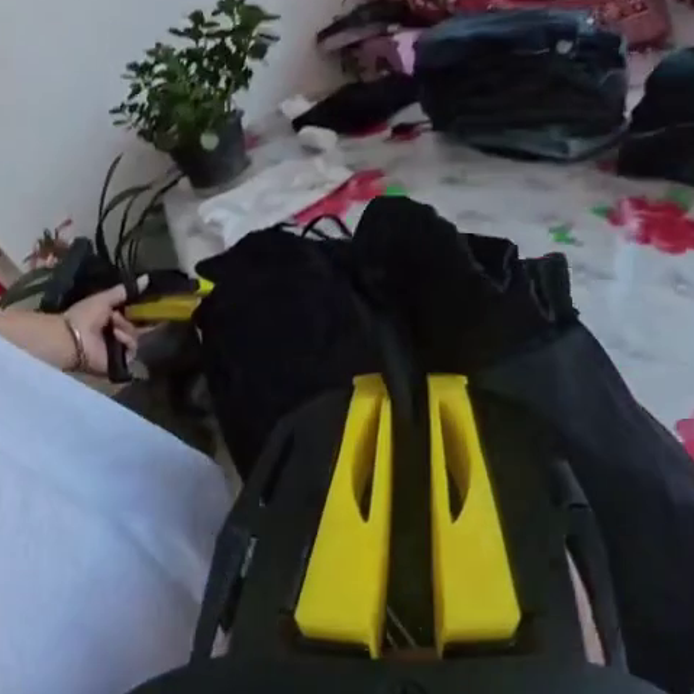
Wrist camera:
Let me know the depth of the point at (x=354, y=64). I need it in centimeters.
130.2 cm
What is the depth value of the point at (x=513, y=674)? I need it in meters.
0.041 m
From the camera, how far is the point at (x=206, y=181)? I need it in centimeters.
104.7 cm
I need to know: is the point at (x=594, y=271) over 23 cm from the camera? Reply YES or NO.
YES
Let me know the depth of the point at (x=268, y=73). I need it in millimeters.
1339 mm
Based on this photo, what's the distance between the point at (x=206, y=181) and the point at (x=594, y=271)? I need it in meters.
0.983 m
